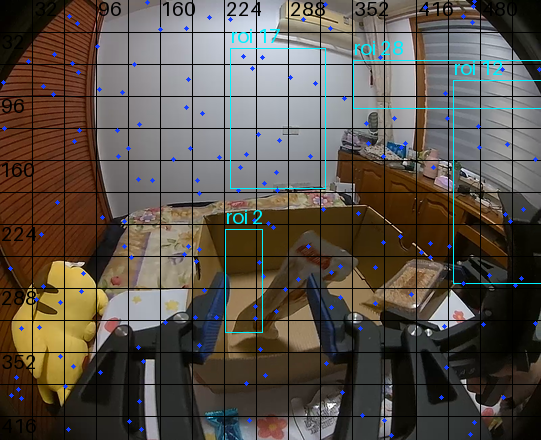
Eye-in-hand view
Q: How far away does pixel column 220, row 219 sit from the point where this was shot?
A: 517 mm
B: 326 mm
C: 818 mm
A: B: 326 mm
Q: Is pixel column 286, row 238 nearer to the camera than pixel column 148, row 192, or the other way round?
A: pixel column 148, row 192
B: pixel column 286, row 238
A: B: pixel column 286, row 238
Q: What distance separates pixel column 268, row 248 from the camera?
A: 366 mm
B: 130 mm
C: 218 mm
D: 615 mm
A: A: 366 mm
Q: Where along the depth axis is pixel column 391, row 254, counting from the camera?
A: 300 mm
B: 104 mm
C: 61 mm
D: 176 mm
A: A: 300 mm
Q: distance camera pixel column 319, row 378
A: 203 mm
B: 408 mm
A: A: 203 mm
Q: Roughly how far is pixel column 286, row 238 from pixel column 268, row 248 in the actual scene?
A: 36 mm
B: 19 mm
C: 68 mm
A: A: 36 mm
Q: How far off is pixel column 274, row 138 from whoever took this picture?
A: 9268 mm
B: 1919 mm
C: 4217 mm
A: B: 1919 mm
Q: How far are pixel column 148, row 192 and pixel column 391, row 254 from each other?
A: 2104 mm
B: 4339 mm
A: A: 2104 mm
